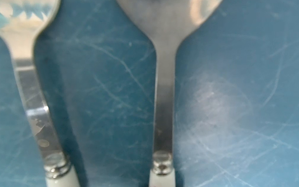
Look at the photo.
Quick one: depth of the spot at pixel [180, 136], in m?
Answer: around 0.081 m
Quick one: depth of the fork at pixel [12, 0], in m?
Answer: around 0.053 m
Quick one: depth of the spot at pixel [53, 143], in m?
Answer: around 0.073 m
